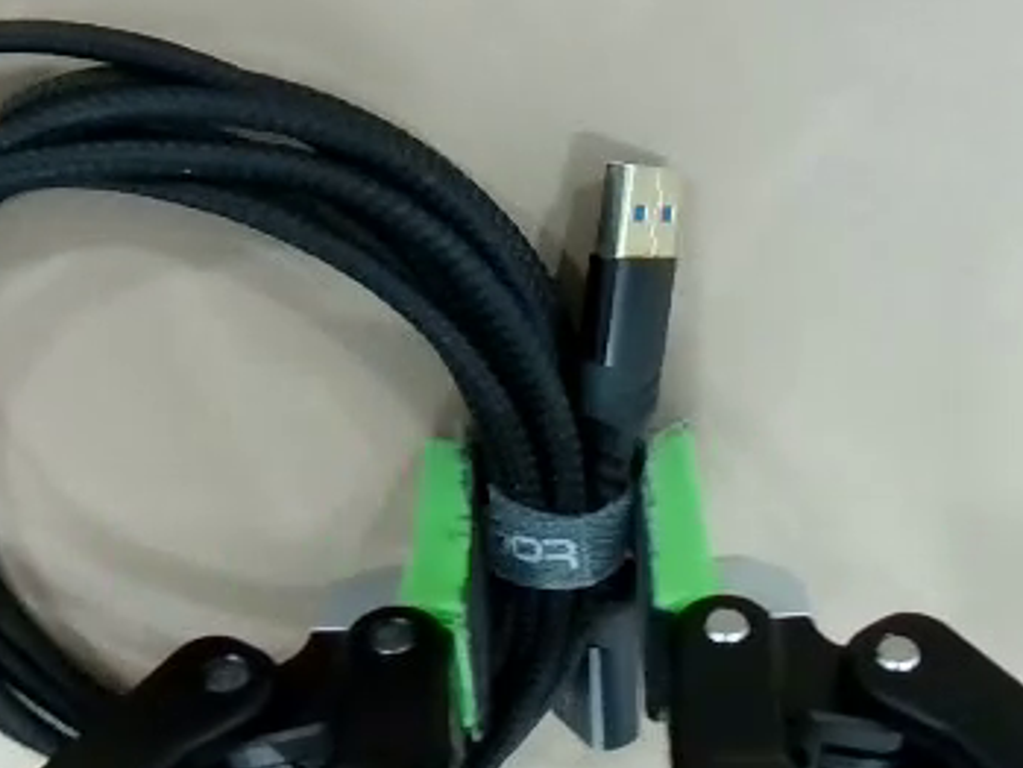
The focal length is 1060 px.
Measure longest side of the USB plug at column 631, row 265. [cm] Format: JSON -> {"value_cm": 3.4}
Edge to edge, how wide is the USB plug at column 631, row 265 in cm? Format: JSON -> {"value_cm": 1.1}
